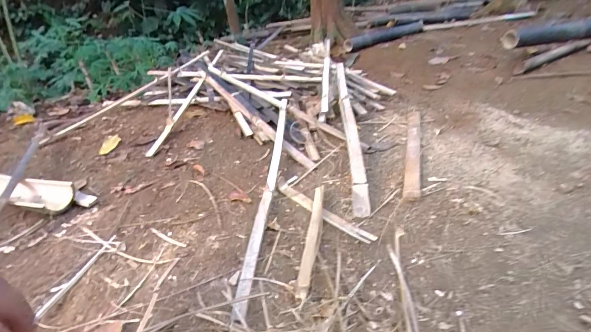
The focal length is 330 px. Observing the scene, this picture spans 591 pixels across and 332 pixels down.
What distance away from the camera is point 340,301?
62.1 cm

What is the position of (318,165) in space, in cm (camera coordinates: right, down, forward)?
(7.0, -0.3, 102.1)

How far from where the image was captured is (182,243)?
792 mm

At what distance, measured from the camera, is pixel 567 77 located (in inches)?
55.08

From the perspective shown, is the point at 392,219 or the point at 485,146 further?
the point at 485,146

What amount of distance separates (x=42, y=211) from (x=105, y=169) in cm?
26.2

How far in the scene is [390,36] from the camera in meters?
2.212

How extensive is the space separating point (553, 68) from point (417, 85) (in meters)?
0.616

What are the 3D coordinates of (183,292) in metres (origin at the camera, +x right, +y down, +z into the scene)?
(-0.226, 0.255, 0.672)

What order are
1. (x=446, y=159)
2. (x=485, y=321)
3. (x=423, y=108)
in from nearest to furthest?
(x=485, y=321)
(x=446, y=159)
(x=423, y=108)

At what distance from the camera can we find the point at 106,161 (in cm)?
114.5

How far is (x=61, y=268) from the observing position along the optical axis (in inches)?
29.52

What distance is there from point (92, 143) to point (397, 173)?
1.117 metres

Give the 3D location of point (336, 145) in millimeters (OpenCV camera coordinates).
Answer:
(137, -67, 1110)

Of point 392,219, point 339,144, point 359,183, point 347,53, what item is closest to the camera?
point 392,219

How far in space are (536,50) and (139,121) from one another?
1964mm

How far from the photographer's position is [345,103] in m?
1.240

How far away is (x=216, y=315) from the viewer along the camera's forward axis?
61.6cm

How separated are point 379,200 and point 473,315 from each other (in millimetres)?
336

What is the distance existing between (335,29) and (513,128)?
1.236 metres

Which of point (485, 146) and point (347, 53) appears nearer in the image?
point (485, 146)

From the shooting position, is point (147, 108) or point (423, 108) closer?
point (423, 108)

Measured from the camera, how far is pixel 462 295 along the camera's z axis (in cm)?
62.4
